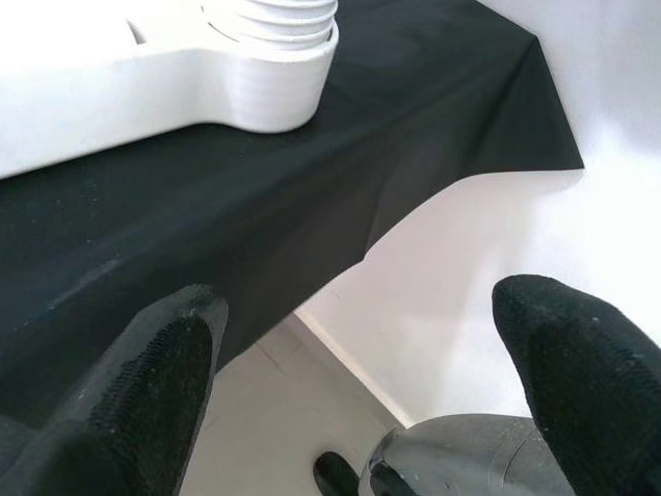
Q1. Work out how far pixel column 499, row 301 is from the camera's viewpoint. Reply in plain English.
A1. Relative to the camera, pixel column 499, row 301 sits at a depth of 9.7 centimeters.

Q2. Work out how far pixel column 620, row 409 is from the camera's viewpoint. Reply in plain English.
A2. Relative to the camera, pixel column 620, row 409 sits at a depth of 6.6 centimeters.

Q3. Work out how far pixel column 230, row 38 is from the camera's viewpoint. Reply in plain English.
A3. Relative to the camera, pixel column 230, row 38 sits at a depth of 17.2 centimeters.

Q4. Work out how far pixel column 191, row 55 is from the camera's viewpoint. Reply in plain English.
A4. Relative to the camera, pixel column 191, row 55 sits at a depth of 16.9 centimeters.

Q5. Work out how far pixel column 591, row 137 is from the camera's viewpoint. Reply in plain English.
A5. Relative to the camera, pixel column 591, row 137 sits at a depth of 34.0 centimeters.

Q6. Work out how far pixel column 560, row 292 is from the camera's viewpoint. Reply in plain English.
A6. Relative to the camera, pixel column 560, row 292 sits at a depth of 8.4 centimeters.

